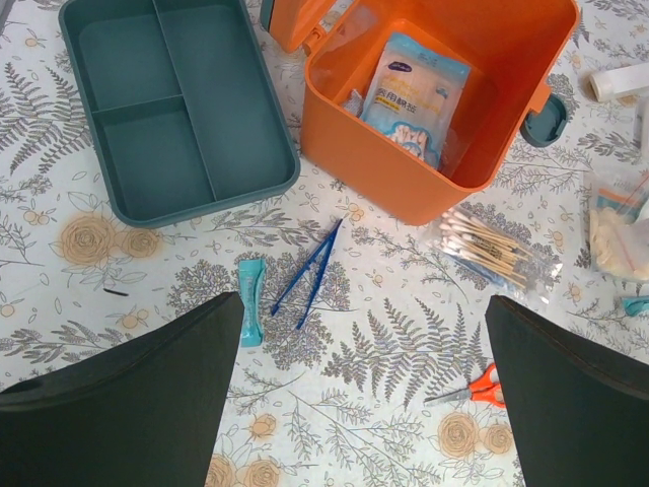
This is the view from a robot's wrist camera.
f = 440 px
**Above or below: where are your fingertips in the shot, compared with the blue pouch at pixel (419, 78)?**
below

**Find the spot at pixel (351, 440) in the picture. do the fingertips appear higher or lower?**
higher

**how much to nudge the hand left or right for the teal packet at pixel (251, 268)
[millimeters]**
104 millimeters to the left

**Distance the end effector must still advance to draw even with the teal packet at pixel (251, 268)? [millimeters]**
151 millimeters

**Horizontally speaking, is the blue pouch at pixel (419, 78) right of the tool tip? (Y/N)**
Y

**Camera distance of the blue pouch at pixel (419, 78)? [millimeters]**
442 millimeters

